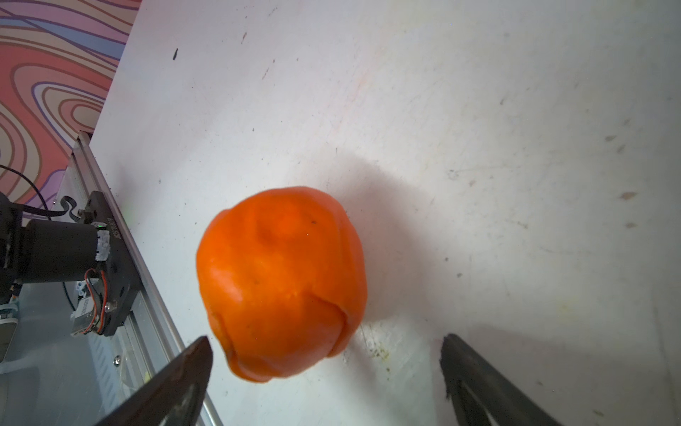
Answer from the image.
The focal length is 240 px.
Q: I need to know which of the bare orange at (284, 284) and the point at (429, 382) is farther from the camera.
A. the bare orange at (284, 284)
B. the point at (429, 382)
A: B
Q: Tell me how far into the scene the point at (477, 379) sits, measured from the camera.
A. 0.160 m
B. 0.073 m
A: B
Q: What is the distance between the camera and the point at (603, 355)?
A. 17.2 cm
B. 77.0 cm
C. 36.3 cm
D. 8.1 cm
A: D
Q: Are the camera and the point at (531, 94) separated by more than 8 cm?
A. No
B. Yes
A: B
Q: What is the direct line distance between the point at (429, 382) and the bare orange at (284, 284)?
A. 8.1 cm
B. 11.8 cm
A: A
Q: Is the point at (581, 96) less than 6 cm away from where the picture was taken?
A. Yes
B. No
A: B
